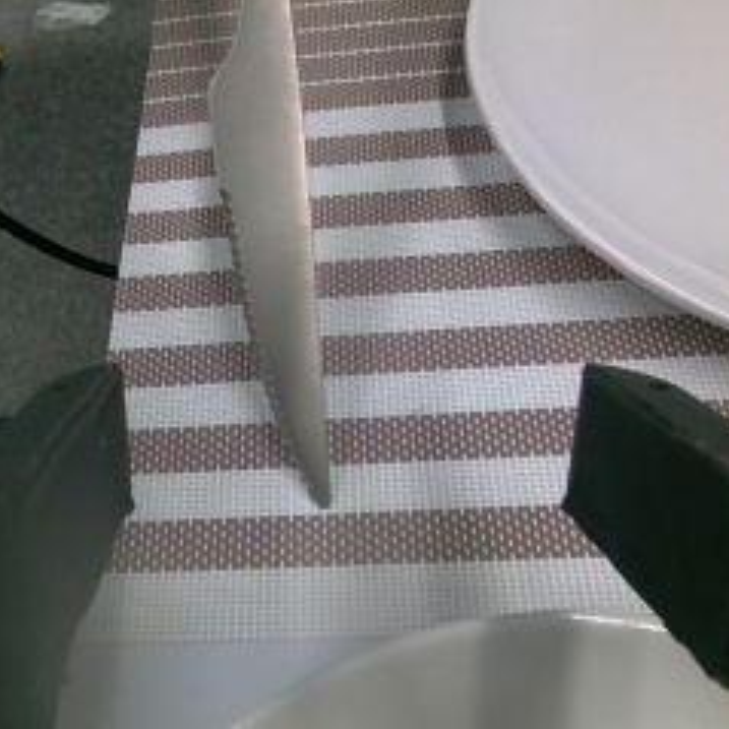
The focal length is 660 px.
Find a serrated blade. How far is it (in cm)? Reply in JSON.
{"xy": [254, 99], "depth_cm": 14.0}
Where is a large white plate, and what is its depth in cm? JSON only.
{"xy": [718, 126], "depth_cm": 18.2}
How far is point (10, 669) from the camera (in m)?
0.063
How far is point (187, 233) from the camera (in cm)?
18.9
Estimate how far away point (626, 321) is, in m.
0.160
